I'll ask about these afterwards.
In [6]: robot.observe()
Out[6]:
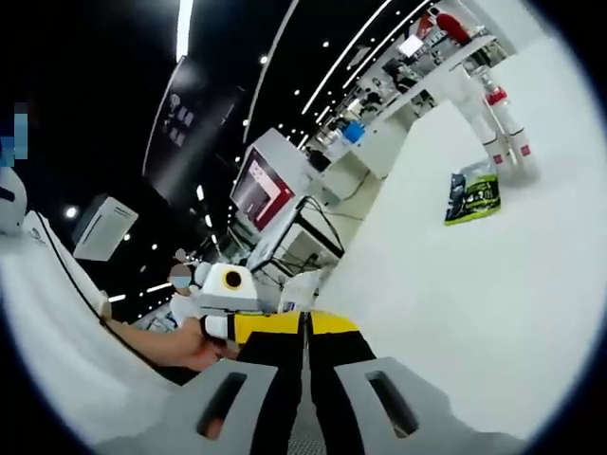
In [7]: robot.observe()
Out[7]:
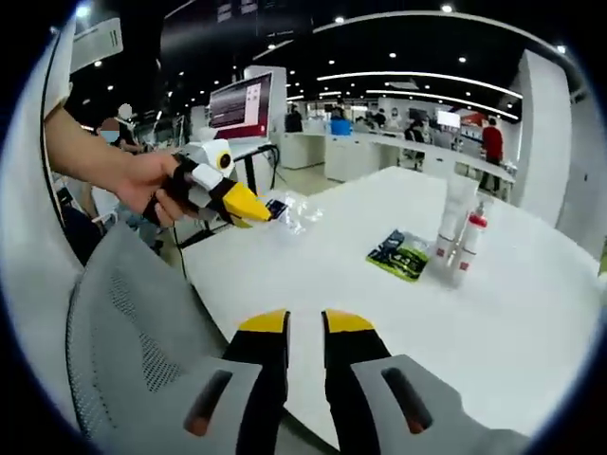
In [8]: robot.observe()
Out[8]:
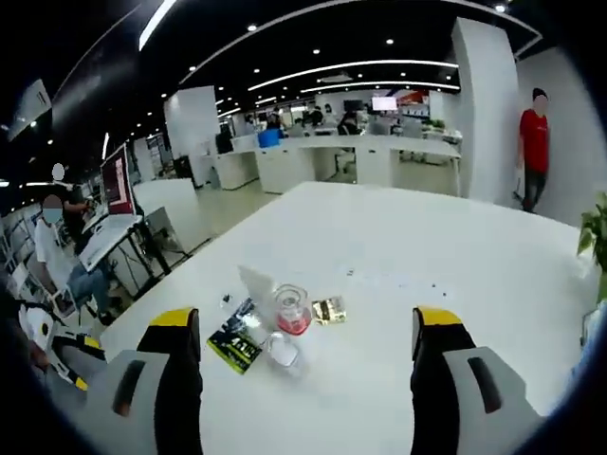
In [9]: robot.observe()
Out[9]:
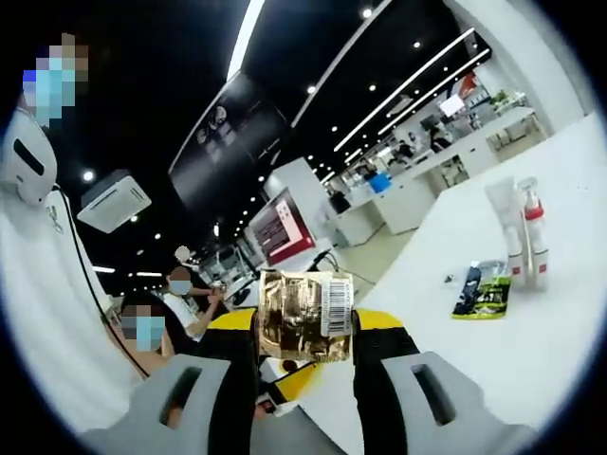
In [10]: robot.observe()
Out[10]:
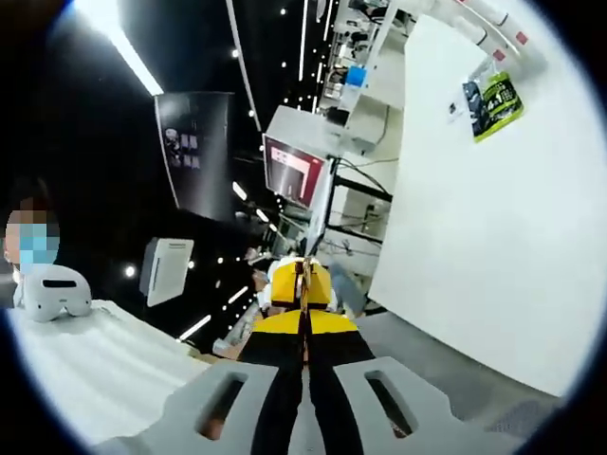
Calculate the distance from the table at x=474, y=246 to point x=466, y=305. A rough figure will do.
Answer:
Approx. 75 millimeters
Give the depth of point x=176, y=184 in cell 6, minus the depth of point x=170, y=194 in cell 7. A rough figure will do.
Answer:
492 millimeters
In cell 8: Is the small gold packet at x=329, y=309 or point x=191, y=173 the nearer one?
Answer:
The small gold packet at x=329, y=309
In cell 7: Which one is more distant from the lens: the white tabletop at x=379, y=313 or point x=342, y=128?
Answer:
Point x=342, y=128
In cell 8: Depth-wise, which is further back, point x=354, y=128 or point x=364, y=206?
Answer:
Point x=354, y=128
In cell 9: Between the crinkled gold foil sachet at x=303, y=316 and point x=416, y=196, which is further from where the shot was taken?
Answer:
Point x=416, y=196
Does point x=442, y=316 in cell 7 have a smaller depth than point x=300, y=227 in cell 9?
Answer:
Yes
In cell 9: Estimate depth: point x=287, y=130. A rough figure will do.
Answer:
Approx. 551 millimeters
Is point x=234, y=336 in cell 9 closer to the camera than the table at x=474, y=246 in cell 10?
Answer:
Yes
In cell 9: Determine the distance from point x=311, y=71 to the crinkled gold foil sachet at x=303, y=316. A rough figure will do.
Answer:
Approx. 3131 millimeters
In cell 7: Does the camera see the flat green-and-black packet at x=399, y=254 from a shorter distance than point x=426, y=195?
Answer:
Yes
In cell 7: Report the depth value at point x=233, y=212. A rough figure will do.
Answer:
Approx. 201 millimeters
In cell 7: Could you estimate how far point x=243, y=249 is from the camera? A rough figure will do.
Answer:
Approx. 422 millimeters
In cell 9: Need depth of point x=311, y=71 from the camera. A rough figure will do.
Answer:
Approx. 2281 millimeters
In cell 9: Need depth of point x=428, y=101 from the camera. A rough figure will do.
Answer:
Approx. 3951 millimeters
